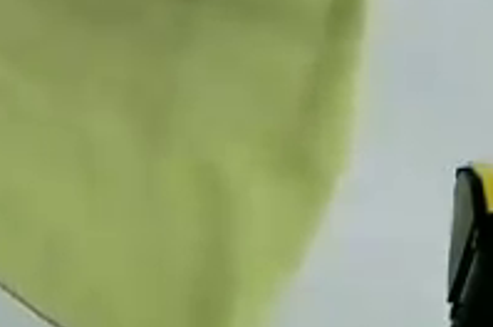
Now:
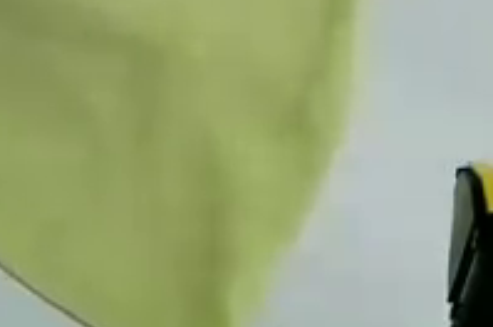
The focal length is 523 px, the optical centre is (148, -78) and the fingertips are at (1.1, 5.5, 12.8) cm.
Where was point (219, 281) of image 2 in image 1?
[222, 305]
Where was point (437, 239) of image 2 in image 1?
[437, 243]
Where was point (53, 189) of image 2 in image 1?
[54, 210]
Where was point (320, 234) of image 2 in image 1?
[322, 258]
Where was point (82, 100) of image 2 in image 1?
[84, 122]
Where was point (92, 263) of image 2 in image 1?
[94, 285]
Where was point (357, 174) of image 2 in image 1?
[360, 199]
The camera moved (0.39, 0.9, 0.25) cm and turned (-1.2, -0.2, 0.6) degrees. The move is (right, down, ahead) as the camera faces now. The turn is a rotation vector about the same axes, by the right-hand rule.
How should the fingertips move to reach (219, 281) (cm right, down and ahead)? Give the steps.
Match in image 1: (222, 305)
Lens distortion: too large to triangulate
Depth by eye ≈ 15.8 cm
Right of the camera ≈ 2.6 cm
Down from the camera ≈ 13.2 cm
Offset = (right, down, depth) − fingertips = (2.6, 13.2, 15.8) − (1.1, 5.5, 12.8) = (1.5, 7.7, 3.0) cm
Would the fingertips close on that exact spot? no
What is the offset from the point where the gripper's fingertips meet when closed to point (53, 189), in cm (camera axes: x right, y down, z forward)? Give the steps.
Match in image 1: (54, 210)
Lens distortion: too large to triangulate
Depth by eye ≈ 19.0 cm
Right of the camera ≈ -3.9 cm
Down from the camera ≈ 10.8 cm
Offset = (right, down, depth) − fingertips = (-3.9, 10.8, 19.0) − (1.1, 5.5, 12.8) = (-5.0, 5.3, 6.2) cm
Would the fingertips close on that exact spot? no
